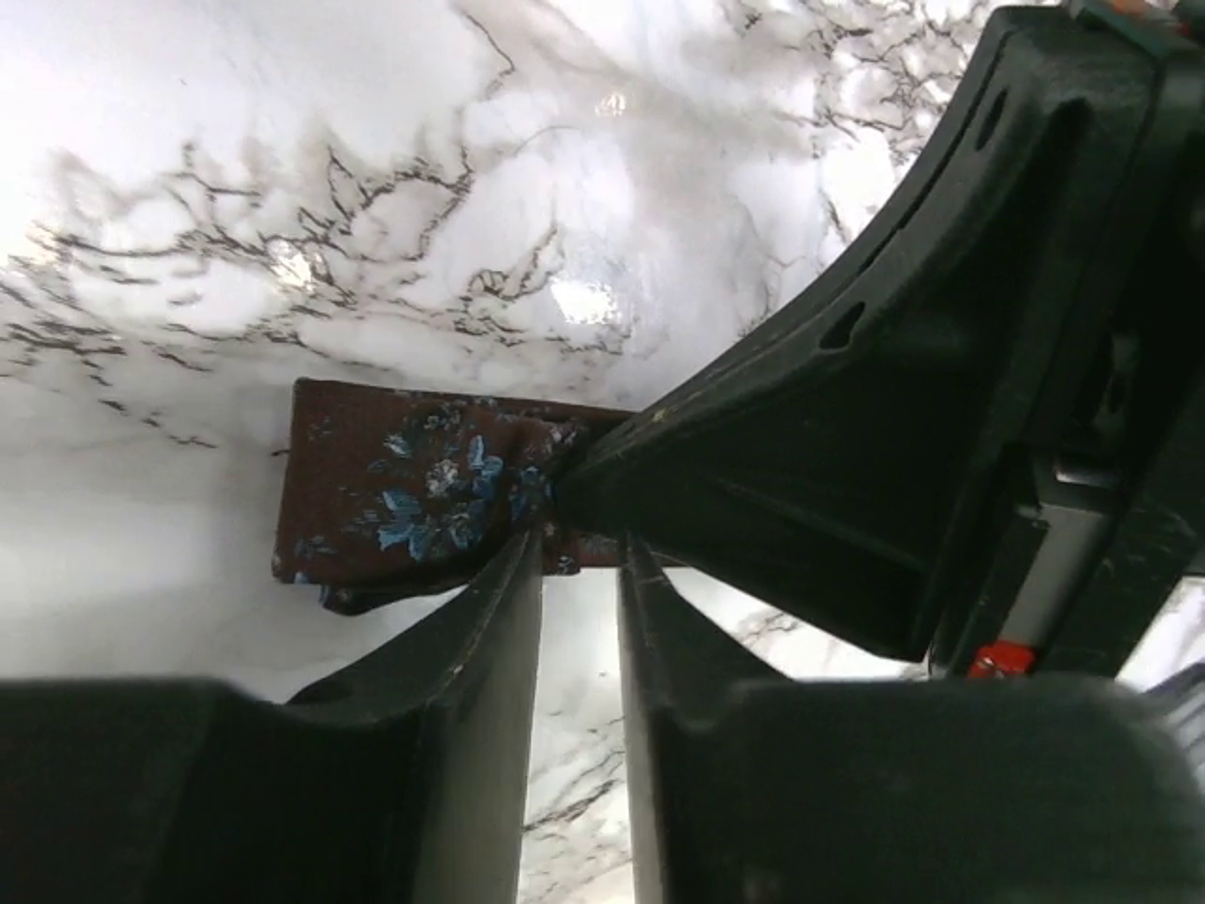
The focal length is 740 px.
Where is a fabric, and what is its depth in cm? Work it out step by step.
Location: (407, 484)
Edge pixels: (442, 590), (460, 397)
Apparent size = sqrt((460 - 442)^2 + (590 - 397)^2) = 194 px
Physical size: about 3.8 cm
Distance = focal length * physical size / apparent size = 740 * 3.8 / 194 = 14.5 cm
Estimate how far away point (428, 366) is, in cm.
15.8
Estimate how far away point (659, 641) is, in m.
0.090
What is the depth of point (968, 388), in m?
0.108
